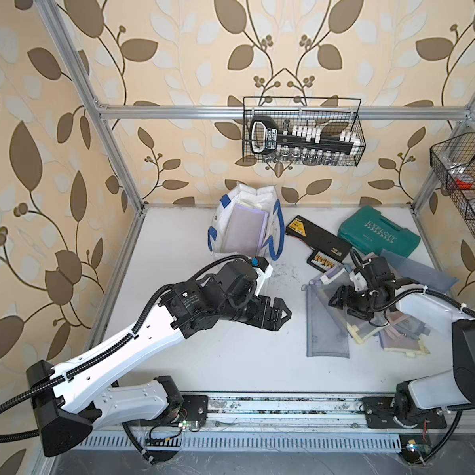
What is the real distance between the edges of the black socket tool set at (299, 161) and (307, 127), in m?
0.105
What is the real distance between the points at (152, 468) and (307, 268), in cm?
70.0
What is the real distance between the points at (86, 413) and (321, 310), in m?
0.666
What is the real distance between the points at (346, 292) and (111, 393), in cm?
60.7
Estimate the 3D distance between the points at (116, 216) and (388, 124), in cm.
100.1
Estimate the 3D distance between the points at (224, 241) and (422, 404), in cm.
65.7
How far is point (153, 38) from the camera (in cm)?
80.0
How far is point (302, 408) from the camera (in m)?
0.764
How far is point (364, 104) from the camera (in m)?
0.929
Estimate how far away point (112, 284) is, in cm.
105.4
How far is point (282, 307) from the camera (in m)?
0.602
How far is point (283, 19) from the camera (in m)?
0.763
